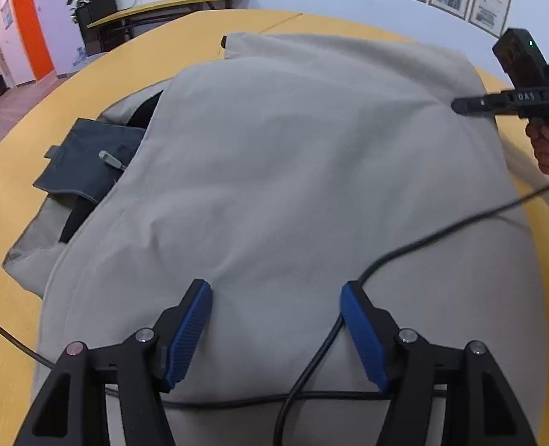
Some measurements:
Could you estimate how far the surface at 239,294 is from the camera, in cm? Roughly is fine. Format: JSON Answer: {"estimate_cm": 12}
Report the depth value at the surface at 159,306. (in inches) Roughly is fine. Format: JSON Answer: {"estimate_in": 4}
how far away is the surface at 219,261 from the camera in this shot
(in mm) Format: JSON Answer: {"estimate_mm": 123}
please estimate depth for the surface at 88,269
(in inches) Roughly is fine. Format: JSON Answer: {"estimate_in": 5}
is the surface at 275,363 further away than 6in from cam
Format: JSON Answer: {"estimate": false}
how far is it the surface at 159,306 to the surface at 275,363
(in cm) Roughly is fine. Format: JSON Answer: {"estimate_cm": 6}
